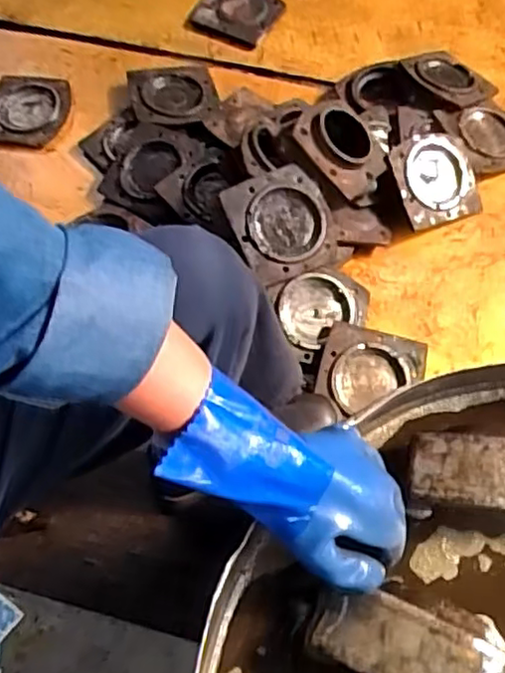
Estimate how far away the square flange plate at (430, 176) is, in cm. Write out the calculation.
Edges: (418, 134), (447, 225)
Physical span ≈ 17.9 cm
Span in the image = √((447 − 418)² + (225 − 134)²) = 96 px
Focal length ≈ 660 px
Depth = focal length × physical span ÷ span in the image = 660 × 17.9 ÷ 96 = 123.1 cm
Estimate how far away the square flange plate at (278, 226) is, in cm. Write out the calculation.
Edges: (262, 174), (300, 273)
Physical span ≈ 17.3 cm
Span in the image = √((300 − 262)² + (273 − 174)²) = 106 px
Depth = focal length × physical span ÷ span in the image = 660 × 17.3 ÷ 106 = 107.7 cm
